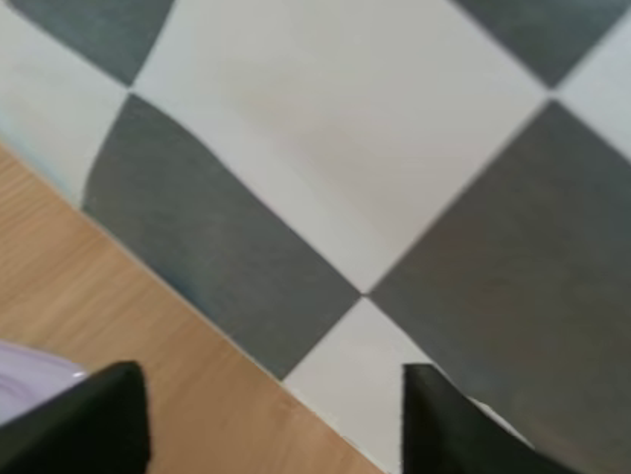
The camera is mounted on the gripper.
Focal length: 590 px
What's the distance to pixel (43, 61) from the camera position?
30 centimetres.
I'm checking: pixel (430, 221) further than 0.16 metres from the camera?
Yes.
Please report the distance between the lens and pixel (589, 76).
16 centimetres.
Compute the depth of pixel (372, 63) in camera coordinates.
21 centimetres.
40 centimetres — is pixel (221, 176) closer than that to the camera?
Yes.
